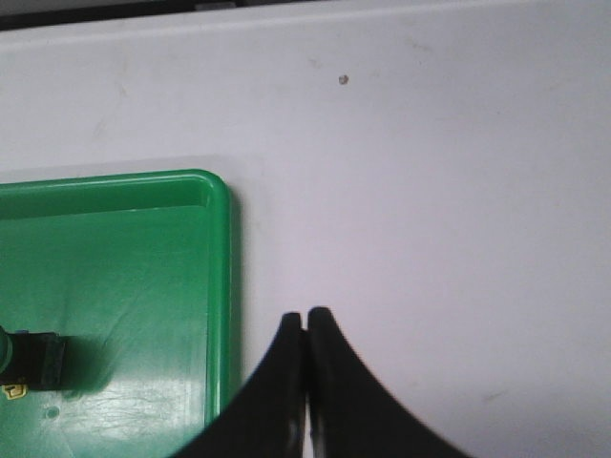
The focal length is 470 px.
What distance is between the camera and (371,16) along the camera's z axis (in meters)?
0.45

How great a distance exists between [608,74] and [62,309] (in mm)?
488

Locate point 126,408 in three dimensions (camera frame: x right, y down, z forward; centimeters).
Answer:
(-12.0, 13.0, 32.3)

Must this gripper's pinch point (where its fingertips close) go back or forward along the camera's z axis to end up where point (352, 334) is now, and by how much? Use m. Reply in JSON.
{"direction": "forward", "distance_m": 0.221}

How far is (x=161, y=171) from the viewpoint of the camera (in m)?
0.37

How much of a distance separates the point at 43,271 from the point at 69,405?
104 mm

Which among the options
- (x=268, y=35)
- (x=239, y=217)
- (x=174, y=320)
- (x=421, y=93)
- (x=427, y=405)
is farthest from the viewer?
(x=268, y=35)

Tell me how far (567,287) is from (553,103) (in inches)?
6.34

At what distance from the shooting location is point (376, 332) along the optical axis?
1.107 ft

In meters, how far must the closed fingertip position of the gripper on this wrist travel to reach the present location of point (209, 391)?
0.21

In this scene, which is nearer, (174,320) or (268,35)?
(174,320)

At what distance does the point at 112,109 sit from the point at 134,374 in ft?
0.76

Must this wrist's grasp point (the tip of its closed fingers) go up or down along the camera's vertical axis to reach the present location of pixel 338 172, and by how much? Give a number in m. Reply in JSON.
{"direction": "up", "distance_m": 0.070}

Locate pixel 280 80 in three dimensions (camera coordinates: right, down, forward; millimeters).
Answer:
(-20, -124, 424)

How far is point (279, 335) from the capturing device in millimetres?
98

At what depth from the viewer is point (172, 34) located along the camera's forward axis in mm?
450

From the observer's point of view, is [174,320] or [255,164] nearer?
[174,320]

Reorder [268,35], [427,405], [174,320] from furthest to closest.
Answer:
[268,35]
[174,320]
[427,405]

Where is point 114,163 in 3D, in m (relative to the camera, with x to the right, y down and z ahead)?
(-0.159, -0.046, 0.400)

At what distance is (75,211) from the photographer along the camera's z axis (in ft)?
1.25

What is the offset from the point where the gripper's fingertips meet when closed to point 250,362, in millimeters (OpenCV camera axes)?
(-40, 70, 216)

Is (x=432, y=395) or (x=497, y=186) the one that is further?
(x=497, y=186)

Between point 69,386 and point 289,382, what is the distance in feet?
1.02

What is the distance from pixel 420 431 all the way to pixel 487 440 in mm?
287

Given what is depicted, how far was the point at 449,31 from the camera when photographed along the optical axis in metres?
0.44

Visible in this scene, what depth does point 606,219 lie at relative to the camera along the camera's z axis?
1.190ft

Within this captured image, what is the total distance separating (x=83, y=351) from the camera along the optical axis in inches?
13.38
